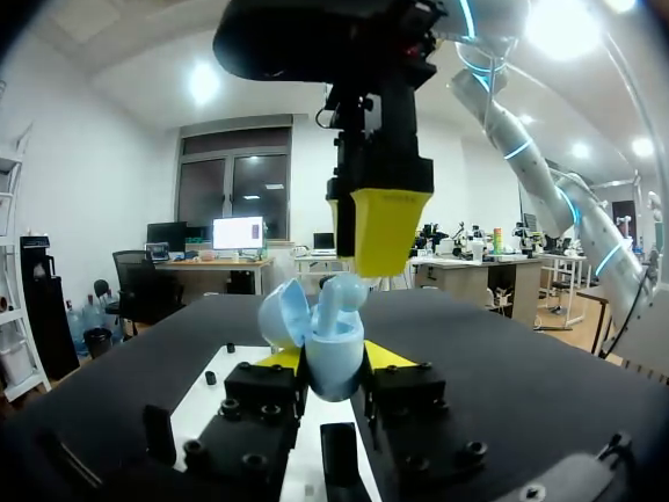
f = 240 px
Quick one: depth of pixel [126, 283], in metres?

Approximately 1.345 metres.

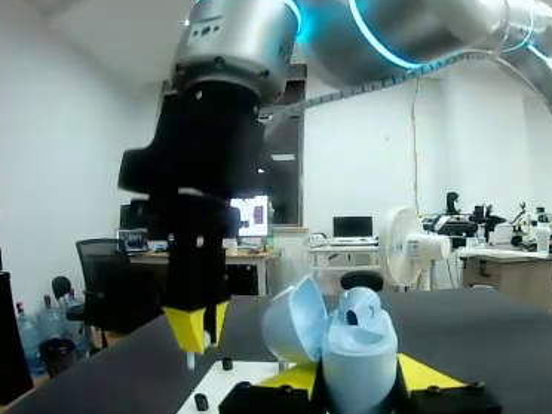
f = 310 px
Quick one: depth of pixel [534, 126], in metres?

Approximately 2.261 metres.

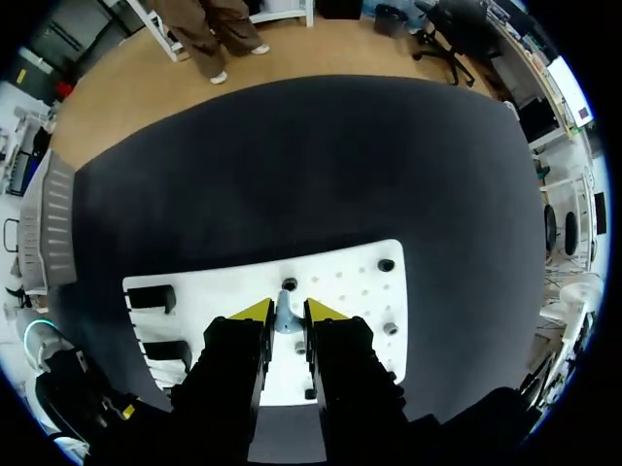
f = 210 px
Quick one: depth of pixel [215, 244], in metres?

Approximately 0.176 metres.

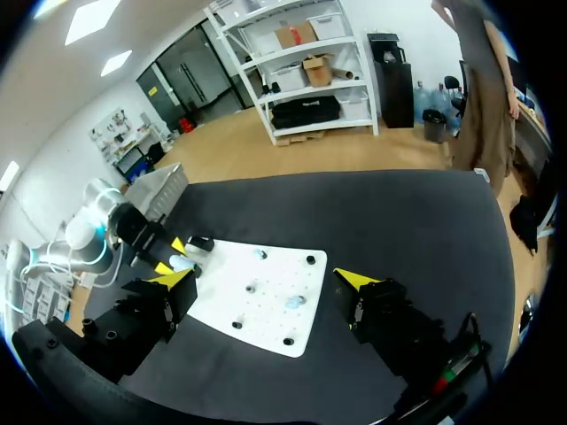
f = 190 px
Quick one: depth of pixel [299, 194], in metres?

Approximately 0.374 metres.

